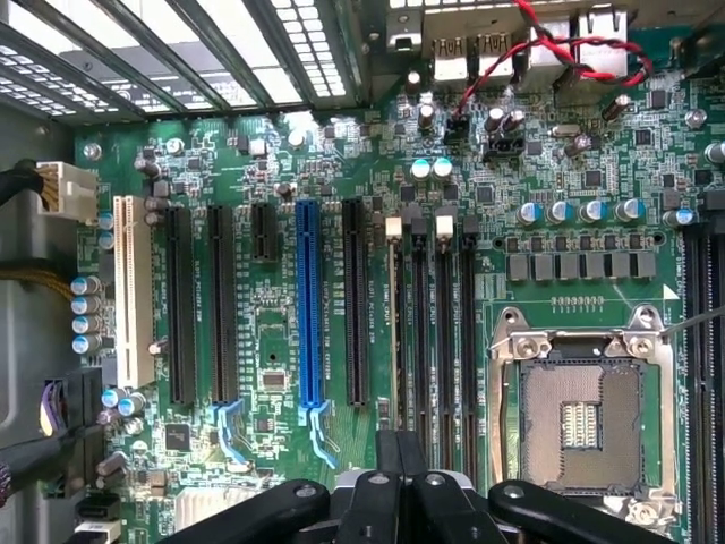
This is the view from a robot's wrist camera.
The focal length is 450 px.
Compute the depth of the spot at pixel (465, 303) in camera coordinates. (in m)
It's roughly 0.194 m from the lens.

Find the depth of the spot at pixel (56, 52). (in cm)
About 15.0 cm from the camera.

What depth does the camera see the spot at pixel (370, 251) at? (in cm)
It's roughly 20.0 cm from the lens.

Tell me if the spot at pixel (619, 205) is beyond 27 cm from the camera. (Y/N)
N

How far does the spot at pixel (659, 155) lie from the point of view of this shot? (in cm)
Somewhere near 18.8 cm.

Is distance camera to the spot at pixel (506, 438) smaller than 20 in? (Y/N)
Y

